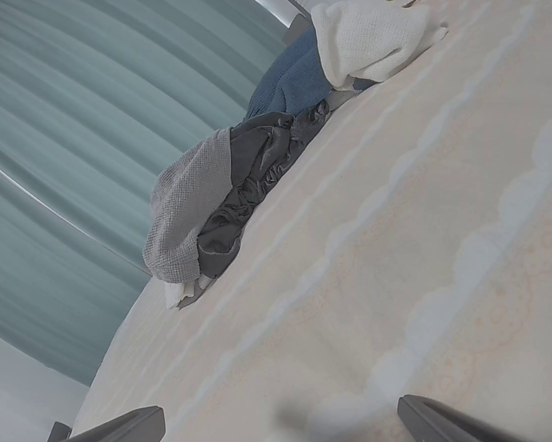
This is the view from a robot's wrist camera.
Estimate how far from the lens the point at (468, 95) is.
13.8 cm.

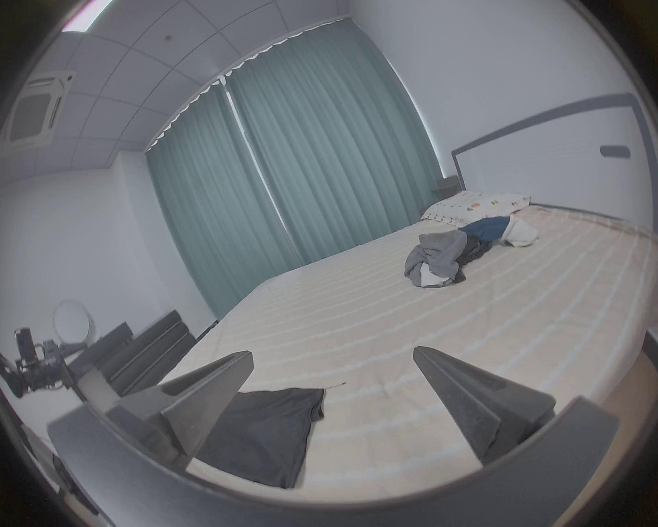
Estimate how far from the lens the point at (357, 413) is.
25.8 cm.

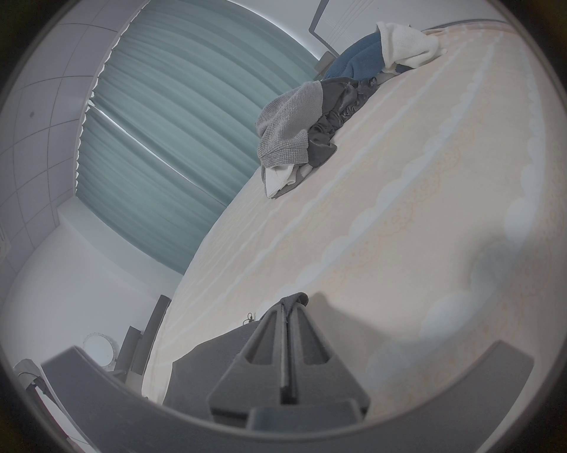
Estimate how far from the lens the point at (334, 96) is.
23.0 cm.

